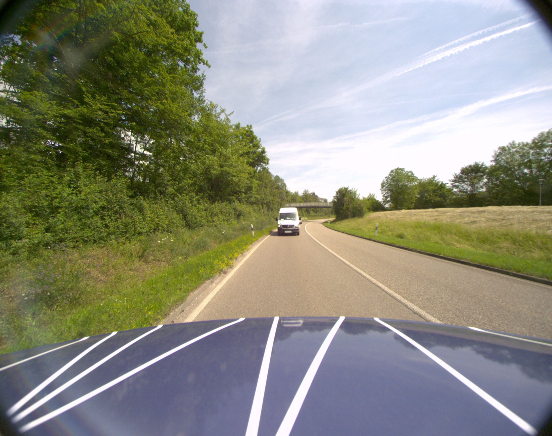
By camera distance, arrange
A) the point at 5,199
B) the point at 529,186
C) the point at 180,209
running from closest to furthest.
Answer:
the point at 5,199, the point at 180,209, the point at 529,186

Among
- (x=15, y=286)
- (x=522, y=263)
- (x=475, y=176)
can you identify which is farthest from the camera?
(x=475, y=176)

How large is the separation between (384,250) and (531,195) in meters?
37.3

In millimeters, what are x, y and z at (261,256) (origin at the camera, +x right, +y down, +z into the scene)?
(-709, 1623, 8715)

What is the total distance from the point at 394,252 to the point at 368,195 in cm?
4359

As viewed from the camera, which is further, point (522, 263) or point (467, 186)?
point (467, 186)

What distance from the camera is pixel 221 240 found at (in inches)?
456

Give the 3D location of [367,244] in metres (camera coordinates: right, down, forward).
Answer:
(5.72, 1.52, 12.27)

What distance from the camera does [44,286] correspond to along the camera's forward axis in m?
3.18

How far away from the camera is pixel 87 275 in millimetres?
4473

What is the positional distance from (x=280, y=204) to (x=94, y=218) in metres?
52.4

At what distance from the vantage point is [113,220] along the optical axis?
21.4 feet

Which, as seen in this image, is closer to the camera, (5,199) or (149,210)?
(5,199)

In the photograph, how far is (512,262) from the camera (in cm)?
601

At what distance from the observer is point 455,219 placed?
15.0 m

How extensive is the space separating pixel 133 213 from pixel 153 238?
1746mm

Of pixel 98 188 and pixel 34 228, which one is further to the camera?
pixel 98 188

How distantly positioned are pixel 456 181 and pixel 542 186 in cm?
1646

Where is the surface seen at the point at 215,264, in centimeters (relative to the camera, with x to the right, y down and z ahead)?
(-193, 139, 611)

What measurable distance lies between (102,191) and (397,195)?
49480 millimetres

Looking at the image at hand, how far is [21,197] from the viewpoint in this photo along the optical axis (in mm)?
4894

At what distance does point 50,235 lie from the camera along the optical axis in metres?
4.65

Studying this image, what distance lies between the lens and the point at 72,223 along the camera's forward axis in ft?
17.3
